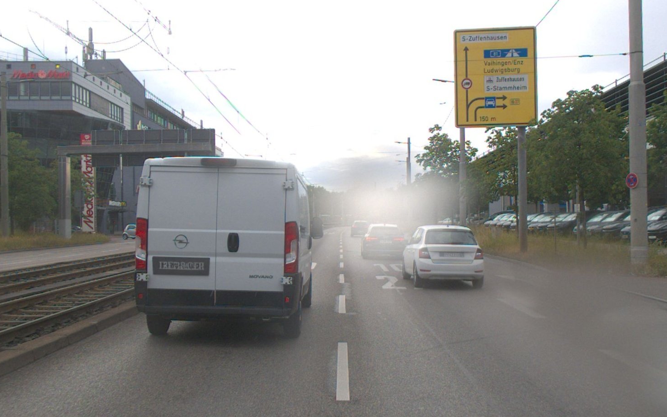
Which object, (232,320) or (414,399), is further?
(232,320)

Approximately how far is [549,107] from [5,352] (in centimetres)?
2155

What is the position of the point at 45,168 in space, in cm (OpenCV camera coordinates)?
(-2176, -285, 5546)

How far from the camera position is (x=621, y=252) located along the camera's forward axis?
22.4 metres

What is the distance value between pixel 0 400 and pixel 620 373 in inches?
233

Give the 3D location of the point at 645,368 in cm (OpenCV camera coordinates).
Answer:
(337, 164, 790)

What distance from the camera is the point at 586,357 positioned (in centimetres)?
848

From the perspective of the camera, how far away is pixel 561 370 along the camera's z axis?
772 cm

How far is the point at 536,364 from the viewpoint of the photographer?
7.93m

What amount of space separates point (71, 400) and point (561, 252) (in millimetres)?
21835

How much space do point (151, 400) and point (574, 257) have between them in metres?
19.7

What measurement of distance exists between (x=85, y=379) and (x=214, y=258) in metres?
1.97

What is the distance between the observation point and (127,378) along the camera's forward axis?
22.8 feet

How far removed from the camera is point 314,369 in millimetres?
7685

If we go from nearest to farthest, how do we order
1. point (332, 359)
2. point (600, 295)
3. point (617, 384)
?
point (617, 384), point (332, 359), point (600, 295)

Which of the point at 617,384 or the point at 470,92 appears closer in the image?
the point at 617,384

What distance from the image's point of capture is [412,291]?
16455 mm

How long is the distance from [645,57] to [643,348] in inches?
570

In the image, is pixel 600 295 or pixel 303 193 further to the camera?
pixel 600 295

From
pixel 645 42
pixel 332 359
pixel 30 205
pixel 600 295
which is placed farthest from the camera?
pixel 30 205

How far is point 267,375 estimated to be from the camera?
7.73 meters

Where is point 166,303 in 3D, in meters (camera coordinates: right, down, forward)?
(-1.86, 1.01, 8.17)

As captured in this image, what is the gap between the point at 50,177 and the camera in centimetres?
5551
